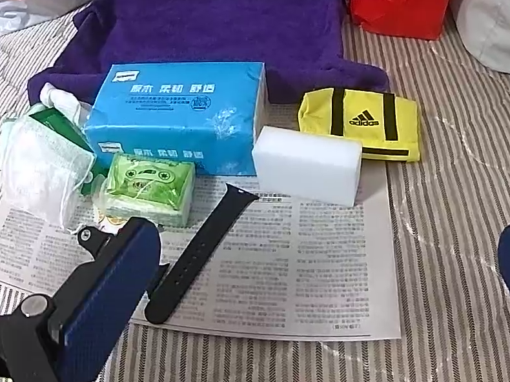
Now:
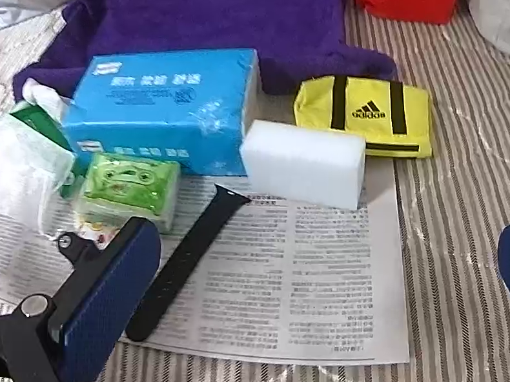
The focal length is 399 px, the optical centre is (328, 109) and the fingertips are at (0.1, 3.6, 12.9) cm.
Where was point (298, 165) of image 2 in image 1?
[303, 167]
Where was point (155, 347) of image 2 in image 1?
[173, 328]
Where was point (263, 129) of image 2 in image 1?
[271, 134]
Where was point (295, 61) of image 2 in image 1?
[297, 73]
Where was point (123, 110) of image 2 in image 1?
[142, 115]
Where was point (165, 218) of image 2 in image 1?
[182, 213]
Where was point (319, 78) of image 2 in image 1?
[320, 89]
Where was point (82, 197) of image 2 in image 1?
[103, 193]
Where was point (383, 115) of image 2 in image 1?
[377, 123]
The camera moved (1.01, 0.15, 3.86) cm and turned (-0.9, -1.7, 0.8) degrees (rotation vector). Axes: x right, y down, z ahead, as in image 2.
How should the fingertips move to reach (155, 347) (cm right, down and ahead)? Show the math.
In image 1: (173, 328)
Lens distortion: too large to triangulate
Depth ≈ 20.7 cm
Right of the camera ≈ -11.3 cm
Down from the camera ≈ 15.5 cm
Offset = (right, down, depth) − fingertips = (-11.3, 15.5, 20.7) − (0.1, 3.6, 12.9) = (-11.4, 11.9, 7.8) cm
Between the fingers? no
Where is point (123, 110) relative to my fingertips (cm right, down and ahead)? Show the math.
In image 1: (142, 115)
Lens distortion: too large to triangulate
Depth ≈ 27.3 cm
Right of the camera ≈ -15.5 cm
Down from the camera ≈ 0.1 cm
Offset = (right, down, depth) − fingertips = (-15.5, 0.1, 27.3) − (0.1, 3.6, 12.9) = (-15.6, -3.5, 14.4) cm
Between the fingers? no
